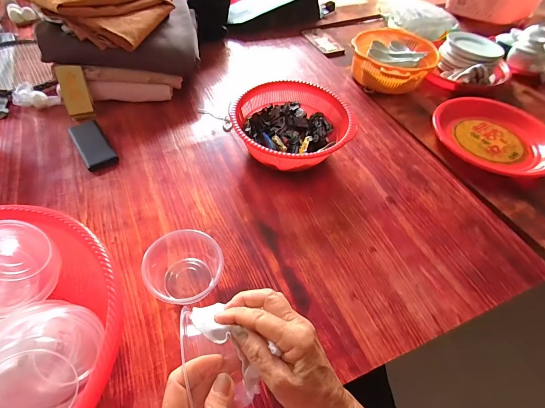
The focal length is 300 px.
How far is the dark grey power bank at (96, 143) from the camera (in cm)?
64.6
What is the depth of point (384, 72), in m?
0.76
